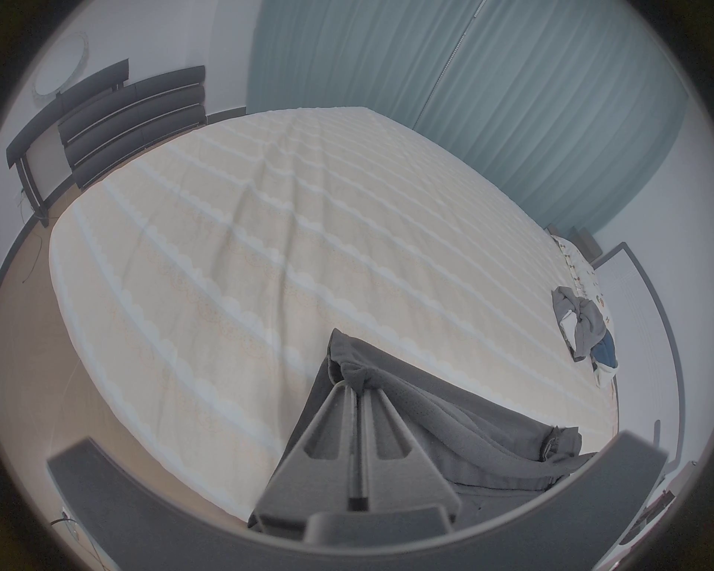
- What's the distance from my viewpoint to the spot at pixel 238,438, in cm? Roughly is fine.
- 12 cm
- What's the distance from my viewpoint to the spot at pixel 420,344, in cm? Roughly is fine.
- 22 cm
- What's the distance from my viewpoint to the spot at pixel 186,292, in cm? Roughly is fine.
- 16 cm
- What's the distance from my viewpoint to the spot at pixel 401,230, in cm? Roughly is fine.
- 32 cm
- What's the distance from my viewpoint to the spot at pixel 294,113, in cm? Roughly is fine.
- 52 cm
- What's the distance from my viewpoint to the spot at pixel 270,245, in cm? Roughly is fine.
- 22 cm
